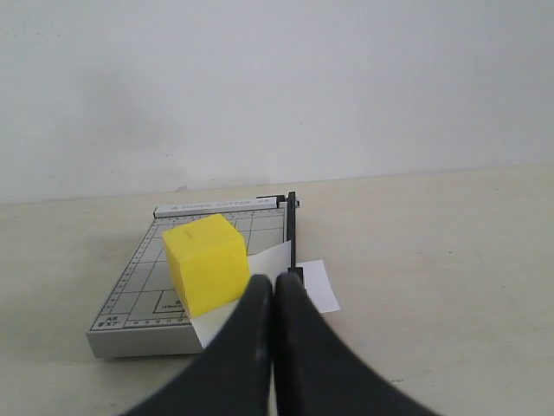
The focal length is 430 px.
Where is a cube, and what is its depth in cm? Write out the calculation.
Pixel: (204, 249)
Opposite edges: (195, 221), (222, 304)
Apparent size = sqrt((222 - 195)^2 + (304 - 221)^2) = 87 px
True size: about 8.2 cm
Depth = focal length * true size / apparent size = 430 * 8.2 / 87 = 40.5 cm
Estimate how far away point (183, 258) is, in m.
0.36
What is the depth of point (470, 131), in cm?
64.4
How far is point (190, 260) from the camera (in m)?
0.36
